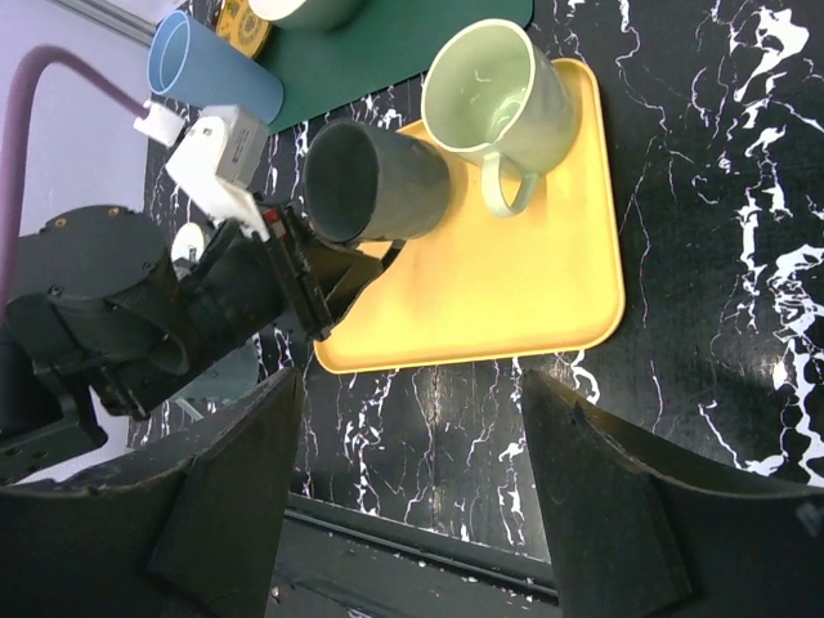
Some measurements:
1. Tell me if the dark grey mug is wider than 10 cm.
no
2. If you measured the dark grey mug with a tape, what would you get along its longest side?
11.4 cm
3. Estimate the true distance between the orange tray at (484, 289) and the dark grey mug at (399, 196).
10.6 cm
